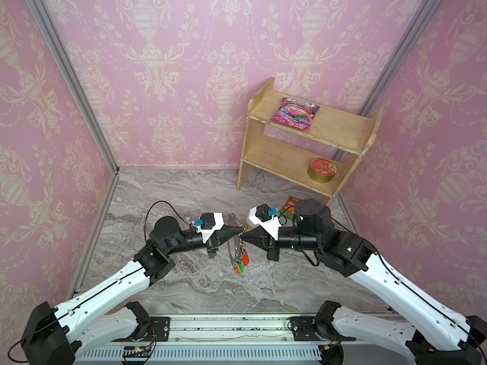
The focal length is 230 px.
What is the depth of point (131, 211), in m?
1.058
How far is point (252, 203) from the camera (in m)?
1.092
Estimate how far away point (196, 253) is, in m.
0.921
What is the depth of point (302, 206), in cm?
50.5
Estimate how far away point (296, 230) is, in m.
0.553
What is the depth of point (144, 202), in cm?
109.5
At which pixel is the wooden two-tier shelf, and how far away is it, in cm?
(323, 176), 86.3 cm
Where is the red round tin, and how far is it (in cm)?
(321, 171), 87.3 cm
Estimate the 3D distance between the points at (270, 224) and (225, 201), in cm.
52.3
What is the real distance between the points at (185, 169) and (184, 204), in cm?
24.0
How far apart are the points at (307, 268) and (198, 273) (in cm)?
42.5
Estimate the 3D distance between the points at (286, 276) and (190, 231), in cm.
49.4
